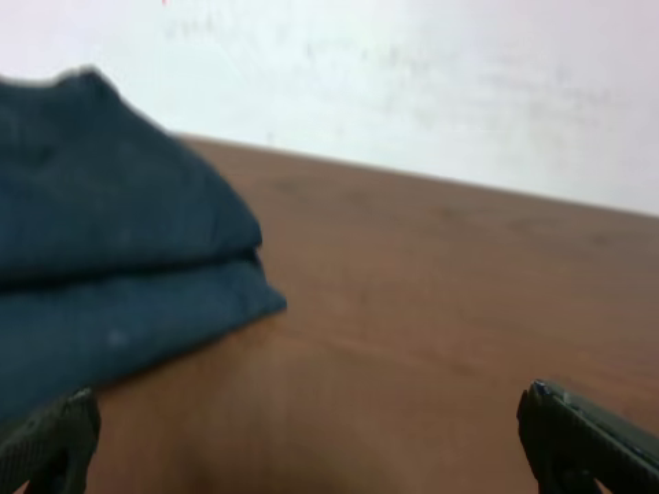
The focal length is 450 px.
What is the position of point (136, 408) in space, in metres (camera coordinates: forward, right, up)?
(0.259, -0.115, -0.096)

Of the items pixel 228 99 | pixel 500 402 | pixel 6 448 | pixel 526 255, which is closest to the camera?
pixel 6 448

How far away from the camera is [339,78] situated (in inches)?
21.84

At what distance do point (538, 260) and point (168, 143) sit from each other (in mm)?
397

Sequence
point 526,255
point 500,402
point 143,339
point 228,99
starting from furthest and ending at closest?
point 228,99, point 526,255, point 500,402, point 143,339

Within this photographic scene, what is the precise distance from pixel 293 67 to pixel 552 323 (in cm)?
40.4

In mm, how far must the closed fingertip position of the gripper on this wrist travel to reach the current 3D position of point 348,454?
190

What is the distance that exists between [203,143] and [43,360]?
0.42 metres

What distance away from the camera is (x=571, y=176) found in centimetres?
62.6

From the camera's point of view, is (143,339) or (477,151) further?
(477,151)

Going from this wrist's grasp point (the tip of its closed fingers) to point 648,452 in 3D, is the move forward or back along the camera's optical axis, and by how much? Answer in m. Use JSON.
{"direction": "back", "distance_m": 0.028}

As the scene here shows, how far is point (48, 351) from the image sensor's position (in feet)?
0.68

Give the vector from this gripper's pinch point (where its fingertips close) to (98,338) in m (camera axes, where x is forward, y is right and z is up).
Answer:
(0.131, -0.116, -0.014)

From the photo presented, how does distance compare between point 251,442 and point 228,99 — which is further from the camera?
point 228,99

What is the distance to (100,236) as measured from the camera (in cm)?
23.1

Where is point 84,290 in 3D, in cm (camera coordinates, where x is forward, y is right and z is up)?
(23.0, -13.0, -2.3)

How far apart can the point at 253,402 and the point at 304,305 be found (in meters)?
0.10

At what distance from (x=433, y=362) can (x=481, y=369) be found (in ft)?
0.12

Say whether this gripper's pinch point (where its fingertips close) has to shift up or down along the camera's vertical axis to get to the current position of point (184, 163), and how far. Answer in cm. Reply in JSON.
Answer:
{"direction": "up", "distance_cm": 9.1}

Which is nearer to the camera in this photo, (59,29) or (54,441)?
(54,441)

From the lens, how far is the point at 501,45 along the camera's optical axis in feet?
1.75

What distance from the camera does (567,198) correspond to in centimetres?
64.4

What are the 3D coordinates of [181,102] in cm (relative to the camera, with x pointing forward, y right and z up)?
(57.1, -19.2, 18.8)

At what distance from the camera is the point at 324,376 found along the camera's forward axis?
307 millimetres

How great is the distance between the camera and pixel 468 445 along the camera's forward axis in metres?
0.28

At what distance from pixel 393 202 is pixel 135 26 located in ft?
1.23

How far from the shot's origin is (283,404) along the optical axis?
11.09 inches
